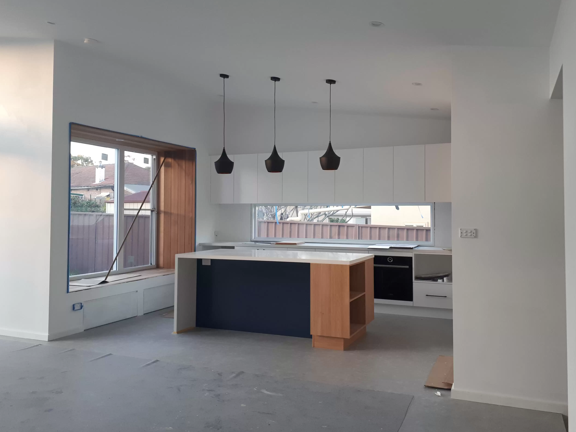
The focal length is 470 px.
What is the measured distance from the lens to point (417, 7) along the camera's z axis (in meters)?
2.96

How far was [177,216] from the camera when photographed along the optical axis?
7.19 metres

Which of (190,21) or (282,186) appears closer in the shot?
(190,21)

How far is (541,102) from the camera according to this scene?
322 cm

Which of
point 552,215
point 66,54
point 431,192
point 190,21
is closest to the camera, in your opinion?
point 552,215

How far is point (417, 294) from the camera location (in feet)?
19.6

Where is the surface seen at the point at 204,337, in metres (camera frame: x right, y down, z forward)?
(-0.88, 1.28, 5.03)

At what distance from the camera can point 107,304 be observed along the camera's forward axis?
5.61m

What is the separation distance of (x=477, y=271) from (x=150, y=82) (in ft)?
15.6

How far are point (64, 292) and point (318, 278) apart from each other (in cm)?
270

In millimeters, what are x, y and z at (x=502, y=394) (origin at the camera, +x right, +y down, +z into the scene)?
(1491, 1242, 3286)

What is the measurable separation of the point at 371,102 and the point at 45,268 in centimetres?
418

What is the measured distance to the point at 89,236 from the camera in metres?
6.06

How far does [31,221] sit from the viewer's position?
499 cm

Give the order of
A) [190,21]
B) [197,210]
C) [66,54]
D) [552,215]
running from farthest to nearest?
[197,210]
[66,54]
[190,21]
[552,215]

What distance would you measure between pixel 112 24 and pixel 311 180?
11.1ft

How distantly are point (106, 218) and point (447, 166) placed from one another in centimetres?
448

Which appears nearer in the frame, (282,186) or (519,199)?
(519,199)

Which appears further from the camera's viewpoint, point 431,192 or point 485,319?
point 431,192

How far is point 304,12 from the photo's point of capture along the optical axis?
3.30 m

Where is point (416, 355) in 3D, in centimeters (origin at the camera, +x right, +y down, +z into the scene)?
(119, 130, 439)

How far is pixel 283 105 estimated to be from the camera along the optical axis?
6.93 meters

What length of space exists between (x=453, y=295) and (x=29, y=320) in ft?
13.9
